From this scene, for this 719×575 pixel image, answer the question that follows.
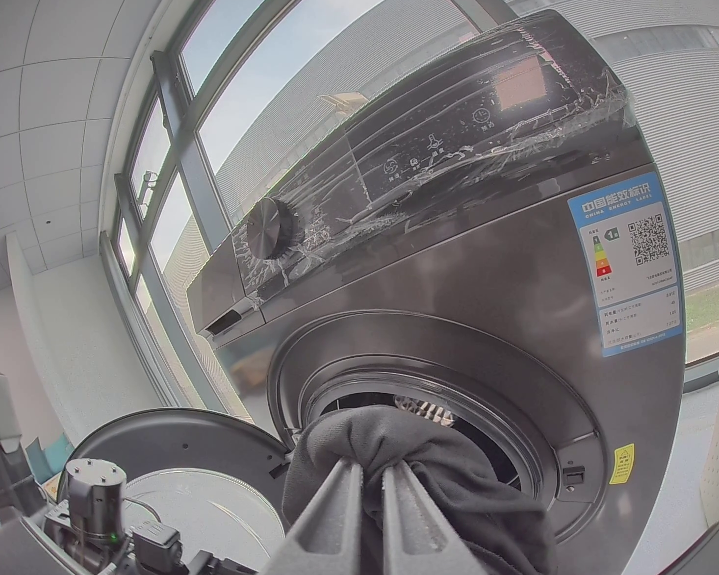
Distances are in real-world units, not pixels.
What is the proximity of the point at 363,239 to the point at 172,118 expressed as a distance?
78.02 inches

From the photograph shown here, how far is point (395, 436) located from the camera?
0.072 metres

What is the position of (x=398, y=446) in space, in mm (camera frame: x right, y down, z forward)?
(12, 50, 70)

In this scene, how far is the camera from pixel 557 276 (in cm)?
13.8

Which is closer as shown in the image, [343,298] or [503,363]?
[503,363]

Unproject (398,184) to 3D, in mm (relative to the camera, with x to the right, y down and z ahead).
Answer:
(26, -71, 170)

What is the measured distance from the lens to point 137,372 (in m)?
2.574

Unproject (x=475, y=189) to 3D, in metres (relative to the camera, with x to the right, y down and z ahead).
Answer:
(0.072, -0.063, 0.149)

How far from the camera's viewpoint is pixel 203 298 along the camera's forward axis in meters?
0.363

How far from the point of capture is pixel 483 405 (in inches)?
7.63

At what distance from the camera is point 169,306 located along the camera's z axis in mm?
2201

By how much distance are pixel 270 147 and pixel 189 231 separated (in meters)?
0.986

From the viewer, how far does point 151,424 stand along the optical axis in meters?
0.258

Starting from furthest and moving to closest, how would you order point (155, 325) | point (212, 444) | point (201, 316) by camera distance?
1. point (155, 325)
2. point (201, 316)
3. point (212, 444)

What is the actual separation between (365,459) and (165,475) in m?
0.385

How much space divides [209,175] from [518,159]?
1.663 meters

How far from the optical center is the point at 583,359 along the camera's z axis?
5.43 inches

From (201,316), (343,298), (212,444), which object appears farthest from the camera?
(201,316)

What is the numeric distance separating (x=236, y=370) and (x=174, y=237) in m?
1.967

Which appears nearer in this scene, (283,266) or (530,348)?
(530,348)

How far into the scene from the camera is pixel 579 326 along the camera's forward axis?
13.6cm

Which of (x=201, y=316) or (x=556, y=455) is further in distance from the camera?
(x=201, y=316)

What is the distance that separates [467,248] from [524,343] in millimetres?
80
